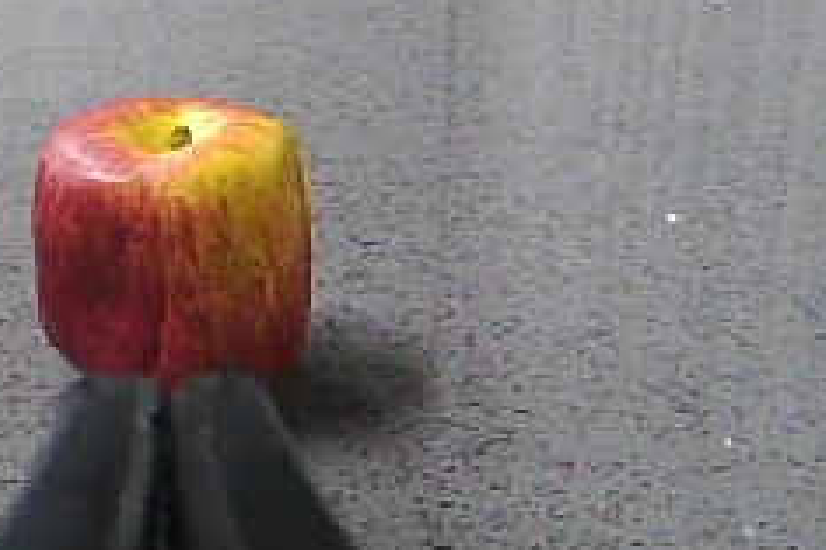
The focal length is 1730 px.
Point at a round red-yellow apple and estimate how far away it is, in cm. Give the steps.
Pixel: (173, 239)
Edges: (33, 243), (313, 243)
Apparent size = 313 - 33 = 280 px
Physical size ≈ 6.4 cm
Distance from the camera = focal length * physical size / apparent size = 1730 * 6.4 / 280 = 39.5 cm
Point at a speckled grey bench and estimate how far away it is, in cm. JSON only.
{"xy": [733, 443], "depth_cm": 38.8}
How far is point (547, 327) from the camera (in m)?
0.443
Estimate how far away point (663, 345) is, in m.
0.433
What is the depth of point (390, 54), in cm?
67.1
